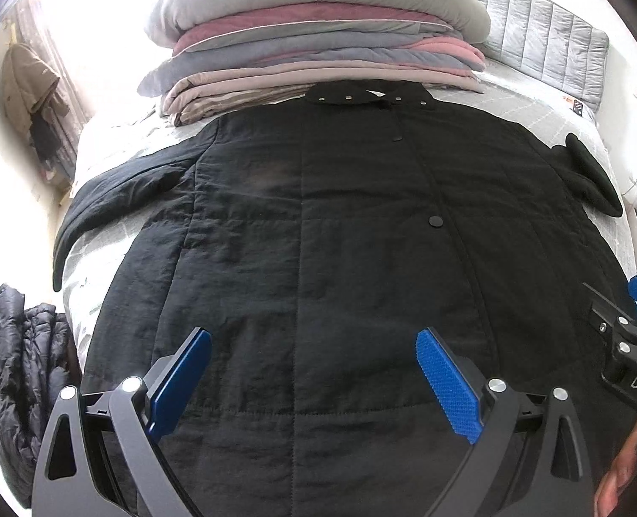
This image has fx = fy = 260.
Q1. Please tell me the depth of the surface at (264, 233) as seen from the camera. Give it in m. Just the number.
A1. 0.232

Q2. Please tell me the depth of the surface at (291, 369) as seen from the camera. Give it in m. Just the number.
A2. 0.156

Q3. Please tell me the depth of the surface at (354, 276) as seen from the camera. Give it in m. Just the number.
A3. 0.201

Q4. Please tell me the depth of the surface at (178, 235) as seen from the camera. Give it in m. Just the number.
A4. 0.230

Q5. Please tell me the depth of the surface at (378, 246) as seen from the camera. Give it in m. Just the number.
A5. 0.218

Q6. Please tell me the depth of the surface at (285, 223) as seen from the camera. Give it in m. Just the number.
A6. 0.239

